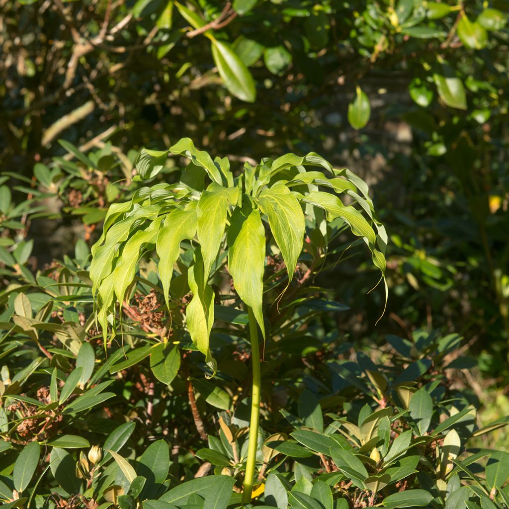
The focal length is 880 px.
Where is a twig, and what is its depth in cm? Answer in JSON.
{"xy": [193, 404], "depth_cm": 156.0}
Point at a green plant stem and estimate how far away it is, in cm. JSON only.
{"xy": [253, 409], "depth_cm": 136.0}
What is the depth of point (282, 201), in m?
1.259
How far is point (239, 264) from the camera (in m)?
1.206
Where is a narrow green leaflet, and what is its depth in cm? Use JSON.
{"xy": [248, 259], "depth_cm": 120.4}
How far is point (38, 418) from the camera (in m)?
1.457
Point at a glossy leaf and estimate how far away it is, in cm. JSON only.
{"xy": [172, 241], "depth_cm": 121.5}
